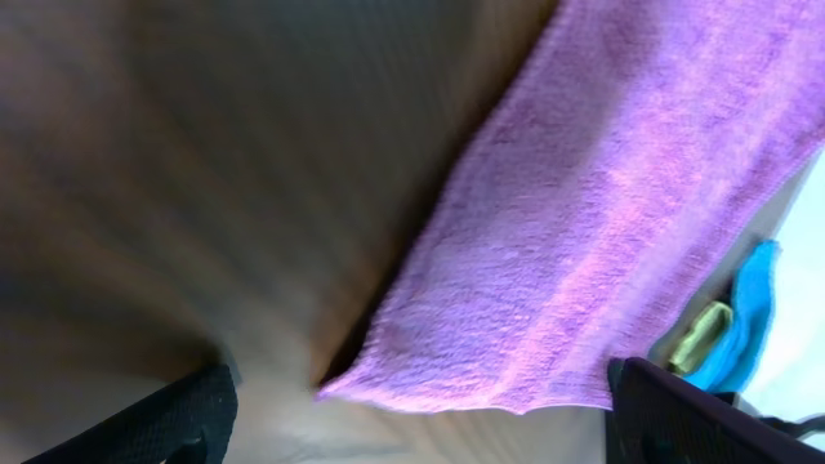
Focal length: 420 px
[INFO] sideways move to the cloth @ (x=565, y=255): 2.2 inches to the right.
[INFO] camera depth of the cloth @ (x=565, y=255): 6.0 inches.
